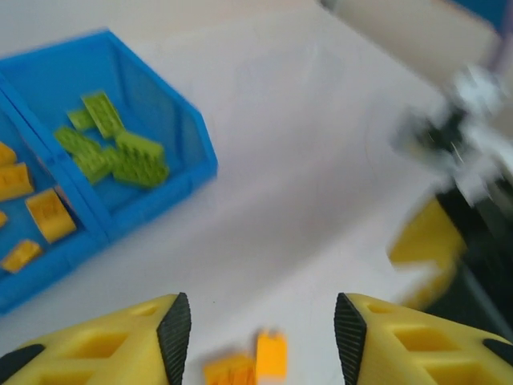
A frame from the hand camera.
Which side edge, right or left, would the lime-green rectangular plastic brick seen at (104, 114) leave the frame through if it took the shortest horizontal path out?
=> left
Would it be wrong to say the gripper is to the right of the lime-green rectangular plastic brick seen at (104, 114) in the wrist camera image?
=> no
